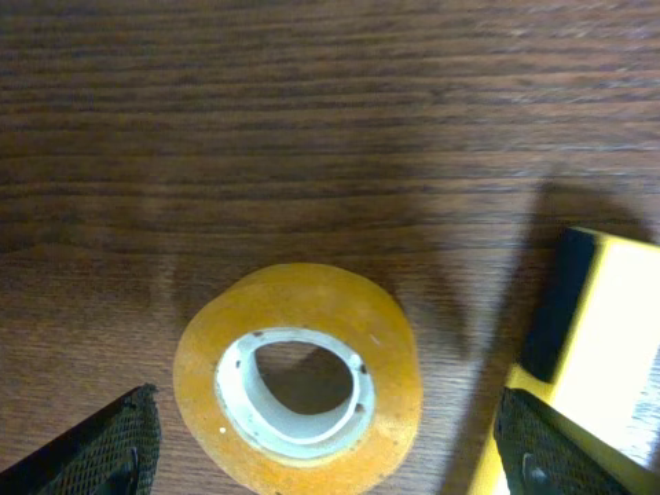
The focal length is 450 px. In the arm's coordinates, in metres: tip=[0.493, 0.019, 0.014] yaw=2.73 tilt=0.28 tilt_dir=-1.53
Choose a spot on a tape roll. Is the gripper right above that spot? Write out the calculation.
Tape roll: pixel (296, 297)
Where the gripper would land: (341, 365)
Gap right in the image ≈ -0.008 m
Gap up in the image ≈ 0.024 m
Image right, in the arm's axes = (cos(yaw), sin(yaw)) = (cos(2.73), sin(2.73)) = (-0.916, 0.400)
Image up, in the arm's axes = (-sin(yaw), cos(yaw)) = (-0.400, -0.916)
Move = gap right × image right + gap up × image up = -0.008 × (-0.916, 0.400) + 0.024 × (-0.400, -0.916) = (-0.002, -0.025) m
New position = tip + move = (0.493, 0.019) + (-0.002, -0.025) = (0.491, -0.006) m
Length of the move = √((-0.002)² + (-0.025)²) = 0.025 m
Lined up (within 0.02 m)? 0.025 ≥ 0.02, so no
